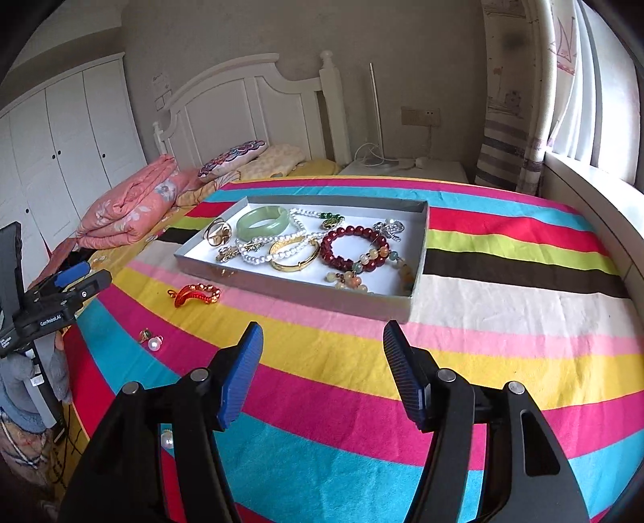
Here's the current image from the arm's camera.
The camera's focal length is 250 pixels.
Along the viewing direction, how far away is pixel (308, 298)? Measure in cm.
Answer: I'd say 21.4 cm.
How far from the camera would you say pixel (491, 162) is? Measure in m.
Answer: It's 0.619 m away.
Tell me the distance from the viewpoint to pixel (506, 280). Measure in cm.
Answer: Around 20.1 cm.
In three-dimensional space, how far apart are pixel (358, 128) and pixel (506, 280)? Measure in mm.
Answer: 1053 mm
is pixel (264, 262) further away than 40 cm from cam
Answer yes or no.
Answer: No
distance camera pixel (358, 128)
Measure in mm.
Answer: 1026 mm from the camera.
